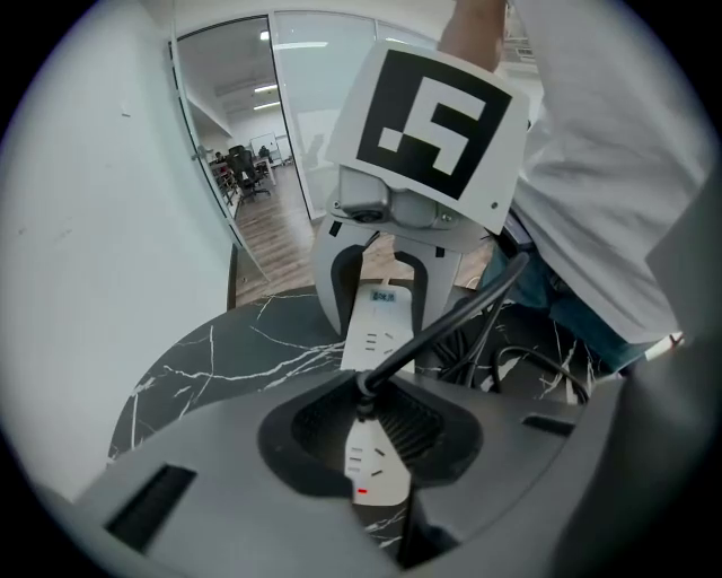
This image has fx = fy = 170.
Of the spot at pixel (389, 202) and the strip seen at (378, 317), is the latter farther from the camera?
yes

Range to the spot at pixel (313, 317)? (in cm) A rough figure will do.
19 centimeters

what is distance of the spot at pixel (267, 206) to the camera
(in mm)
2457 millimeters

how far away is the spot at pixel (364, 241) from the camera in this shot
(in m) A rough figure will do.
0.13 meters

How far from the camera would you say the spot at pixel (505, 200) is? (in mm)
67 millimeters

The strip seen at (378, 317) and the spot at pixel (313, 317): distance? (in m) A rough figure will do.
0.08 meters

